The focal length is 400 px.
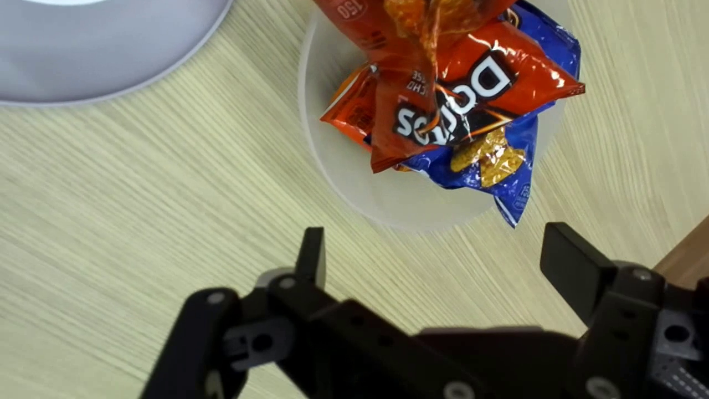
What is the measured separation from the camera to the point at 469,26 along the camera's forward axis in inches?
7.74

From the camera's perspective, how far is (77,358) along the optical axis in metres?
0.332

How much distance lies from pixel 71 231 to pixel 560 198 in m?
0.476

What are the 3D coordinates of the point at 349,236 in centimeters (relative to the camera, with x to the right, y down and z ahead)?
(-0.9, 4.0, 38.2)

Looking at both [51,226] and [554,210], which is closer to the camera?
[51,226]

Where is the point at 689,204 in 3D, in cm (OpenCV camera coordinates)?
(46.0, 1.4, 56.2)

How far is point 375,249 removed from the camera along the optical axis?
39.8 cm

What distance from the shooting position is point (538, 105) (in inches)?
8.95

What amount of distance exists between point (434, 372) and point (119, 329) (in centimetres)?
34.7

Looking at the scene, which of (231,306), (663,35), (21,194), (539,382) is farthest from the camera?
(663,35)

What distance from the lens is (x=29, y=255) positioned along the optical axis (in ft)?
0.958

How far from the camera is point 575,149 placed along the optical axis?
447mm

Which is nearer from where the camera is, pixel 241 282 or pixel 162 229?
pixel 162 229

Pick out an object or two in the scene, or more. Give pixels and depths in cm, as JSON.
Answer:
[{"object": "blue chip bag", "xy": [509, 161], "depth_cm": 27.4}]

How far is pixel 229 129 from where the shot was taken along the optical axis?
0.309 metres

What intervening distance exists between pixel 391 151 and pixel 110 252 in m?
0.230

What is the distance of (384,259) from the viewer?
0.407 meters

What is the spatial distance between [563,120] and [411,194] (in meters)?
0.216
